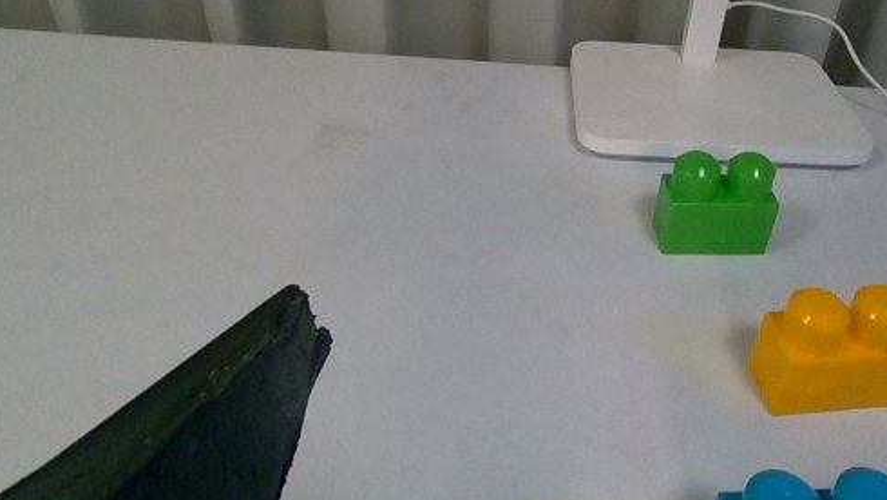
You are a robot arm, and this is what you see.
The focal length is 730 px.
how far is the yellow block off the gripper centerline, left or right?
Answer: right 118 mm
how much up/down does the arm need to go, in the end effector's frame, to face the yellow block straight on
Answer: down 160 mm
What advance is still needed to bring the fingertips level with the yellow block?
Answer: approx. 159 mm
